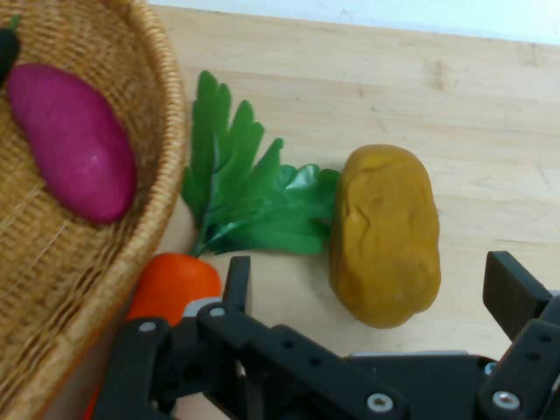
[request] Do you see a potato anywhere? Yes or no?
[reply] Yes
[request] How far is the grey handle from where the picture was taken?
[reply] This image doesn't seem to have a grey handle in it.
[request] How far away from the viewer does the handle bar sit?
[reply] The camera can't see the handle bar from here.
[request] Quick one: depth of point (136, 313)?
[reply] ~239 millimeters
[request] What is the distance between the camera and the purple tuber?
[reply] ~252 millimeters
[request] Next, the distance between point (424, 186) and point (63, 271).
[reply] ~188 millimeters
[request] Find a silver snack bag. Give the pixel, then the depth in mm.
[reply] There isn't a silver snack bag in this view.
